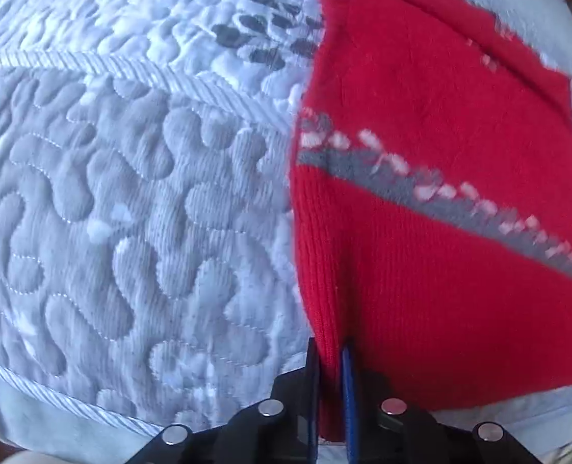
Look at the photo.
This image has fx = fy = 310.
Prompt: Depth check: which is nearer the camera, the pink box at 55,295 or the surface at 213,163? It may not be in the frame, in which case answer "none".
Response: none

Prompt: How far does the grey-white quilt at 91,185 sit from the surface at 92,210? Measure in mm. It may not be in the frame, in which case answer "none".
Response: ~12 mm.

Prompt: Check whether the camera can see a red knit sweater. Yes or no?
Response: Yes.

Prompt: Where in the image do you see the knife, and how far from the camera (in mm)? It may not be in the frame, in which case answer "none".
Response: none

